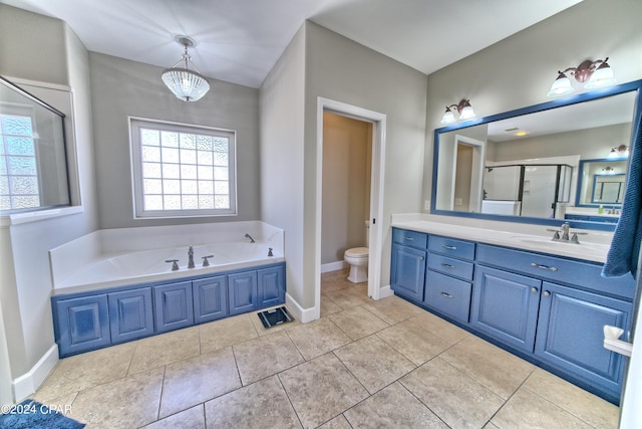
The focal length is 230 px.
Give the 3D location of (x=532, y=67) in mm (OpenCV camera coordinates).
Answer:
(1854, -1286, 1982)

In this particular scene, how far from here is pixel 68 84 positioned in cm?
200

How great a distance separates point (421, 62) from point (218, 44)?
7.19 ft

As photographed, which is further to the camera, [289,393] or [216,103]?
[216,103]

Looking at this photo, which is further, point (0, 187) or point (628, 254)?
point (0, 187)

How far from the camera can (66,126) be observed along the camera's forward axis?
2.04 m

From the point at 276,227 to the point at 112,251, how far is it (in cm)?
190

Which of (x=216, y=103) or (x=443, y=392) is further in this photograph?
(x=216, y=103)

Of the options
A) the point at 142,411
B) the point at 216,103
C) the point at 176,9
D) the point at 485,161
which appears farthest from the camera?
the point at 216,103

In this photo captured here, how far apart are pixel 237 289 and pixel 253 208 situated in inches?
53.7

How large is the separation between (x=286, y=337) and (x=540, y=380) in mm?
1885

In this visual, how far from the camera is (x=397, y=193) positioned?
2715 mm

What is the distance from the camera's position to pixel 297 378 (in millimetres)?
1561

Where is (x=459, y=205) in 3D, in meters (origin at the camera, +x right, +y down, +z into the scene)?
(1.60, -0.10, 2.59)

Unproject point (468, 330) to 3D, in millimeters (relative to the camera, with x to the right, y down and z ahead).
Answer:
(1370, 1068, 2090)

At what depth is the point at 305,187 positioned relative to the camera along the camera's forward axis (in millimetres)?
2092

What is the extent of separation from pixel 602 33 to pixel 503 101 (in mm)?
654

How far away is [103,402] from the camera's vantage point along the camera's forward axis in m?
1.38

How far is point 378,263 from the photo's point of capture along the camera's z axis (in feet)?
8.70

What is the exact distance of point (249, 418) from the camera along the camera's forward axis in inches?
50.5

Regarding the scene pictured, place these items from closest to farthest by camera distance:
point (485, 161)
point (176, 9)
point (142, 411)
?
point (142, 411) < point (176, 9) < point (485, 161)

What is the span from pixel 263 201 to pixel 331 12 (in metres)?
2.22

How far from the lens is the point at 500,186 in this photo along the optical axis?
7.42 feet
